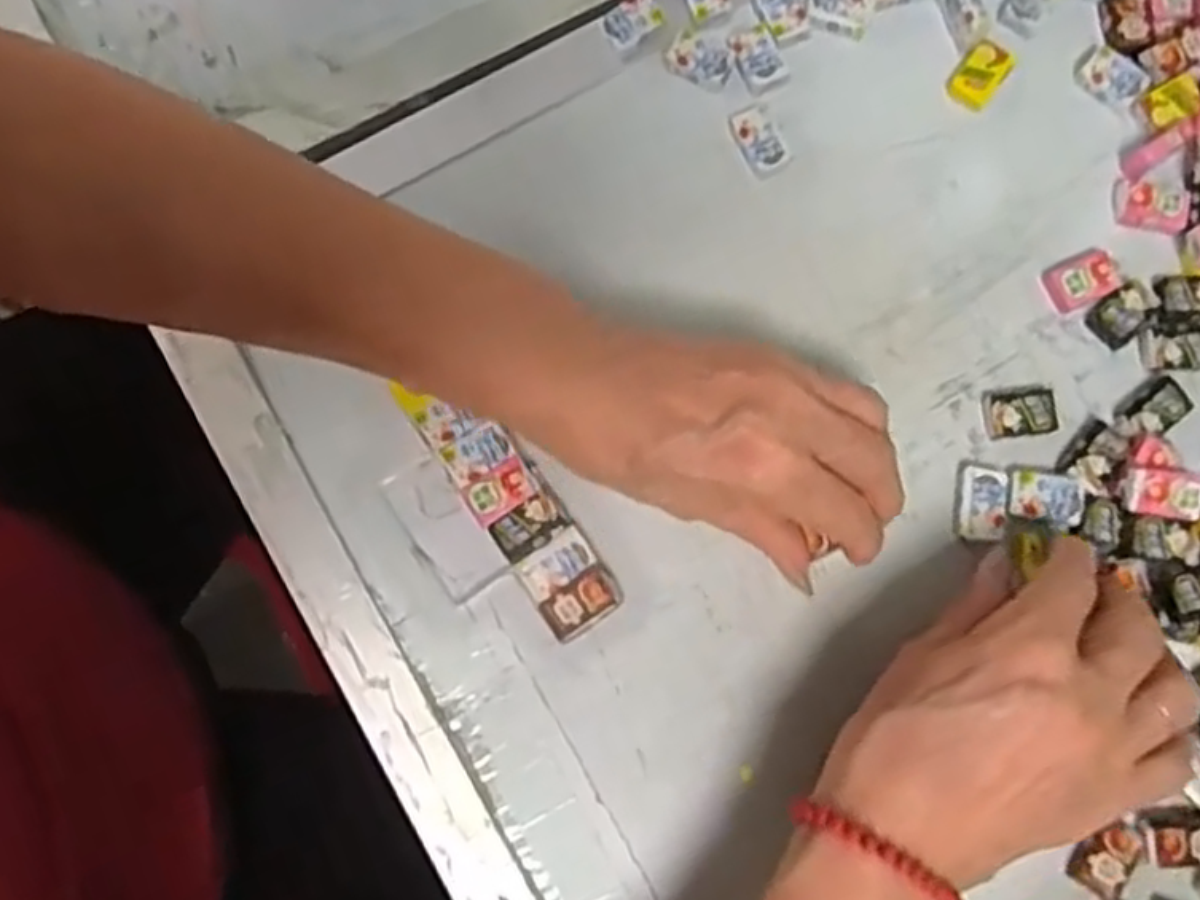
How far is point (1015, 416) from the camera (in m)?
0.38
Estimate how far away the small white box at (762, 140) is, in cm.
40.0
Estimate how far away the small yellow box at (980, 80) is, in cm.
41.3
